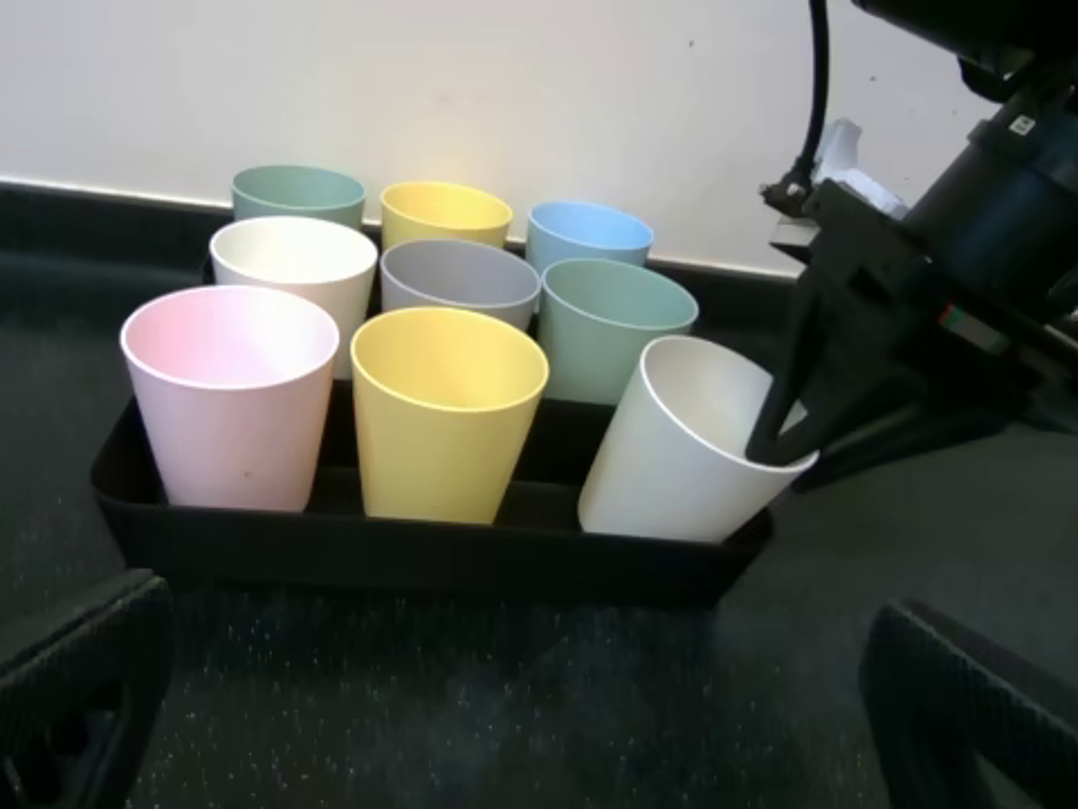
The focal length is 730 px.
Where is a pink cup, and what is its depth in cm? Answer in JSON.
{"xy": [230, 347], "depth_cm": 29.2}
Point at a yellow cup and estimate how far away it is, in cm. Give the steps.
Position in the image: (448, 369)
Endpoints: (449, 308), (449, 520)
Span in the image = 520 - 308 = 212 px
Actual span ≈ 8.4 cm
Distance from the camera = focal length · actual span / span in the image = 730 · 8.4 / 212 = 28.9 cm
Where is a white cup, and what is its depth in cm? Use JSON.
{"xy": [672, 486], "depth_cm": 26.1}
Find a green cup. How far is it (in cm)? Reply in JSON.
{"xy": [634, 293], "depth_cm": 37.5}
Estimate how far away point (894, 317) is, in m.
0.217
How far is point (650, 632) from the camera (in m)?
0.289
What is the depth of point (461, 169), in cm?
46.4
